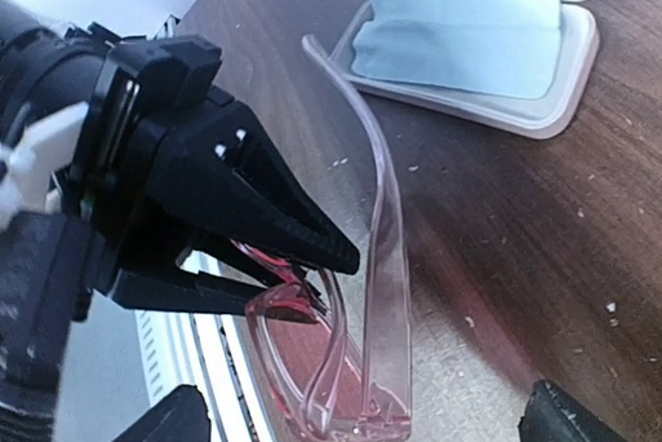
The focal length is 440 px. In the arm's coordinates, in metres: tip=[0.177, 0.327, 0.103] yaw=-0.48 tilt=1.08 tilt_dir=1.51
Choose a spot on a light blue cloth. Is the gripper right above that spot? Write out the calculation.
Light blue cloth: at (475, 30)
Spot straight below the gripper: (502, 400)
Gap right in the image ~ 0.021 m, after correcting for the viewing angle (in raw pixels, the point is left of the landing spot)
Gap up in the image ~ 0.178 m
Image right, in the arm's axes = (cos(yaw), sin(yaw)) = (cos(-0.48), sin(-0.48)) = (0.887, -0.462)
Image up, in the arm's axes = (-sin(yaw), cos(yaw)) = (0.462, 0.887)
Move = gap right * image right + gap up * image up = 0.021 * (0.887, -0.462) + 0.178 * (0.462, 0.887) = (0.101, 0.148) m
Goal = tip + move = (0.177, 0.327) + (0.101, 0.148) = (0.278, 0.475) m
Distance to move = sqrt(0.101**2 + 0.148**2) = 0.179 m
Lined up (within 0.02 m)? 0.179 >= 0.02, so no
